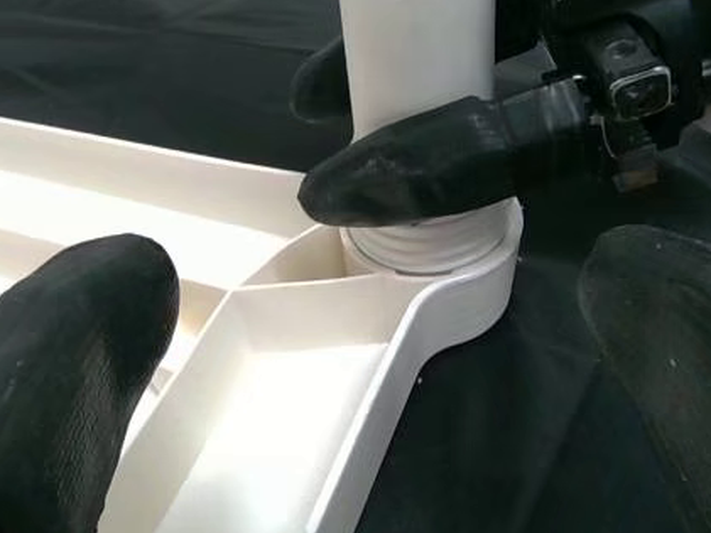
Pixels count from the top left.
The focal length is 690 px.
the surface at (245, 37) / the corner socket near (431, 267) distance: 20.7cm
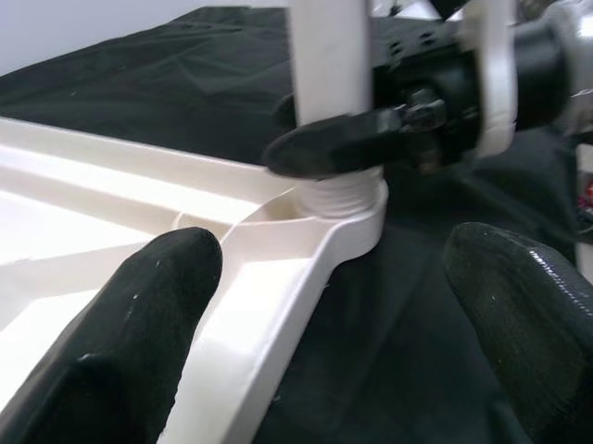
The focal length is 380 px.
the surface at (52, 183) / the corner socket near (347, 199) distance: 21.0cm
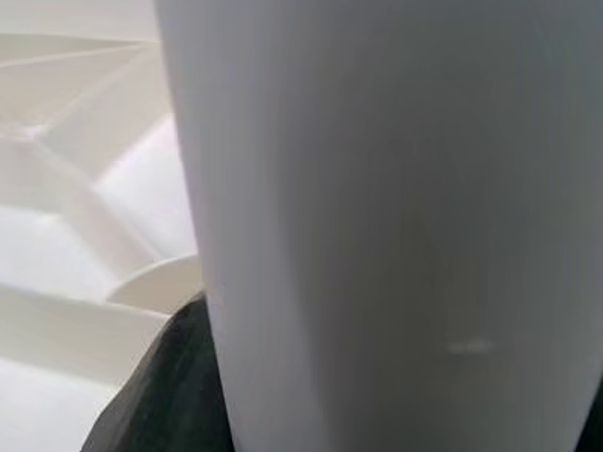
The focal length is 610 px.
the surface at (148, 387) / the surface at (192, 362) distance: 0.5cm
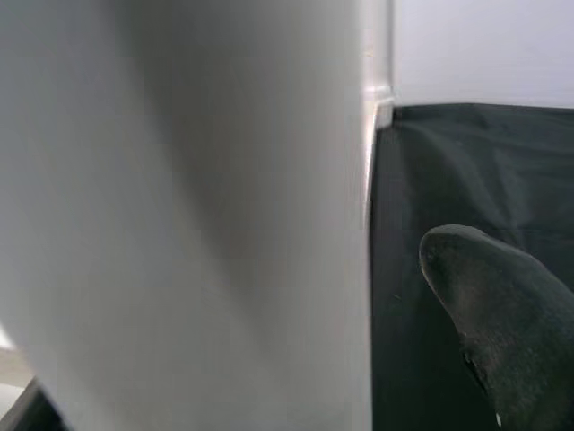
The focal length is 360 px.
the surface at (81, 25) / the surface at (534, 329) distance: 16.3cm
